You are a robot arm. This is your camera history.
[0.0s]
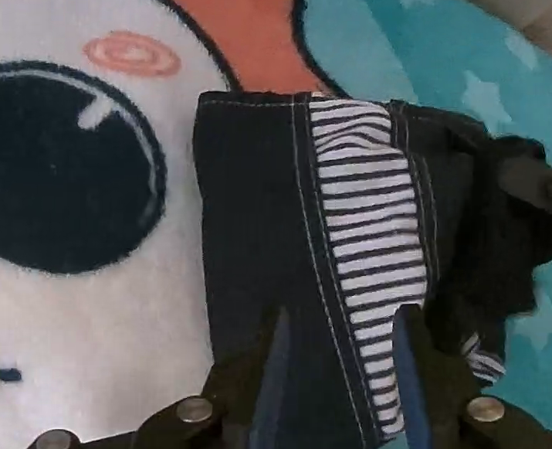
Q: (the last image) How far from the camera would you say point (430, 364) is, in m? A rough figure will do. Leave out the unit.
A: 0.09
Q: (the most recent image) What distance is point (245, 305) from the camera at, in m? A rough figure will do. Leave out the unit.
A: 0.19
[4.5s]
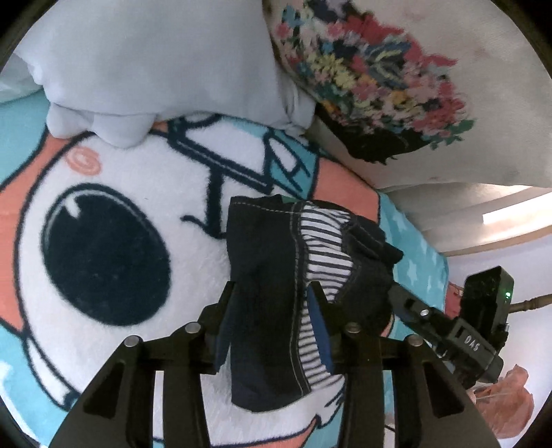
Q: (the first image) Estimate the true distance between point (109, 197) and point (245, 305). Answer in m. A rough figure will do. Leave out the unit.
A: 0.07
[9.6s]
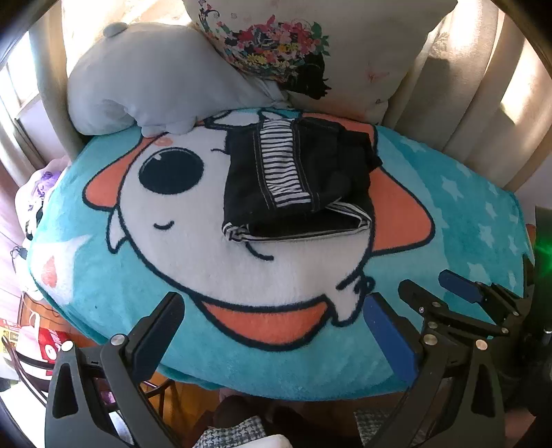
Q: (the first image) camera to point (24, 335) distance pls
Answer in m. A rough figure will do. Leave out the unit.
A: 0.16
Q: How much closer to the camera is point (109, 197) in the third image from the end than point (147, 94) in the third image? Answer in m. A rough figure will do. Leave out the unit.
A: 0.04
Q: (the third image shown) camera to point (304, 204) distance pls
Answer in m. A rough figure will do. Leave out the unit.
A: 0.19
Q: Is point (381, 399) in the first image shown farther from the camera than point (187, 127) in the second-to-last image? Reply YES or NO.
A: YES.
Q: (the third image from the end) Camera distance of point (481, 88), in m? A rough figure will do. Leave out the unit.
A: 0.34
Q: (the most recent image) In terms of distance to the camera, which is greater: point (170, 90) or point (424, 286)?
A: point (170, 90)
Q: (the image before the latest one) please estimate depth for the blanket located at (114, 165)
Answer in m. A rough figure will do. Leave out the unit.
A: 0.12
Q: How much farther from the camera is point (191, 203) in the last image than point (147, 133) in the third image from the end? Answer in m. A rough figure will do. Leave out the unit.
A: 0.03
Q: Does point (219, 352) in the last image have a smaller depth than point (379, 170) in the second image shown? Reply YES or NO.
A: YES.
